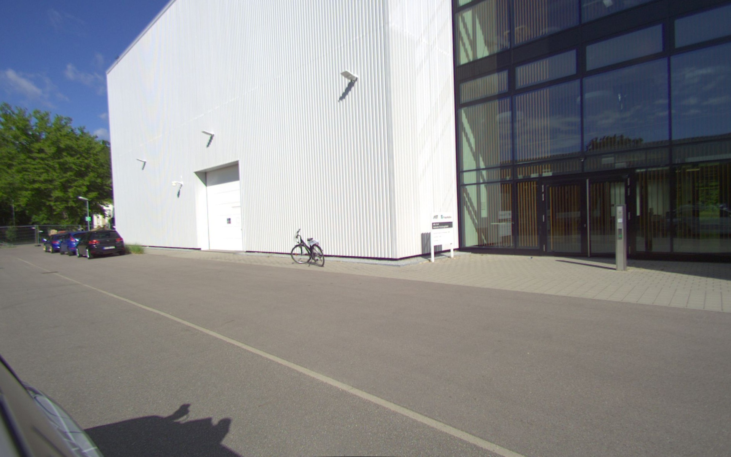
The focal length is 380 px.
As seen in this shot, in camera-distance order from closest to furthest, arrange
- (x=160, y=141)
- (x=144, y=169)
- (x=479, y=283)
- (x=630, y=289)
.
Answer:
(x=630, y=289) → (x=479, y=283) → (x=160, y=141) → (x=144, y=169)

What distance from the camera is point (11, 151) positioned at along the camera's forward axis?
3994 cm

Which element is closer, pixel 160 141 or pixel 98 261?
pixel 98 261

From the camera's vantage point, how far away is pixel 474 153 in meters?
15.6

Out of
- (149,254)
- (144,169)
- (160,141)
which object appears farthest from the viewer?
(144,169)

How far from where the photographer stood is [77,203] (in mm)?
43281

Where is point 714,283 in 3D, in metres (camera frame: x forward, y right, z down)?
(6.84, 6.38, 0.99)

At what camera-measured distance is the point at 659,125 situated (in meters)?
10.2

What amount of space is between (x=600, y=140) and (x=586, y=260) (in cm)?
351

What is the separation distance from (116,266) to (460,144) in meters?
15.1

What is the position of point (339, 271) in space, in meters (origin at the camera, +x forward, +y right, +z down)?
(10.66, -0.58, 1.21)

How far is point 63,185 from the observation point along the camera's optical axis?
140 ft

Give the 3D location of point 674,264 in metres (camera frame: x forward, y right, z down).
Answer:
(9.14, 7.56, 0.88)

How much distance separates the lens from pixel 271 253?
54.6 ft

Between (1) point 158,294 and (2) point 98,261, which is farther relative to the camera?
(2) point 98,261

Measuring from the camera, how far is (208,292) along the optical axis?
8752mm

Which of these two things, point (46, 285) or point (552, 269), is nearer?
point (552, 269)

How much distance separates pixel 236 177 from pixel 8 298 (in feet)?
38.2

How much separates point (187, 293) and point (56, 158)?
48878 mm

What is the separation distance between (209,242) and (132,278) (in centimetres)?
1019

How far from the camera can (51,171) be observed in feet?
136

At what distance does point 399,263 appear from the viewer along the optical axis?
1138cm

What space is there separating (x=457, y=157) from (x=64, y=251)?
2529 cm
